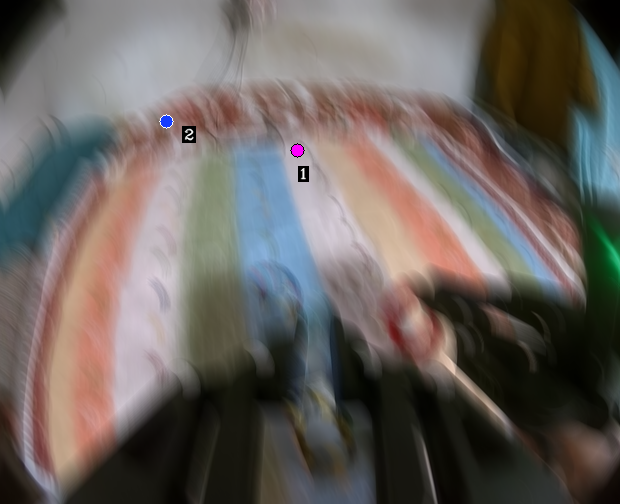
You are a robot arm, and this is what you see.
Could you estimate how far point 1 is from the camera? 593 mm.
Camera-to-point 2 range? 652 mm.
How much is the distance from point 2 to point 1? 547 mm.
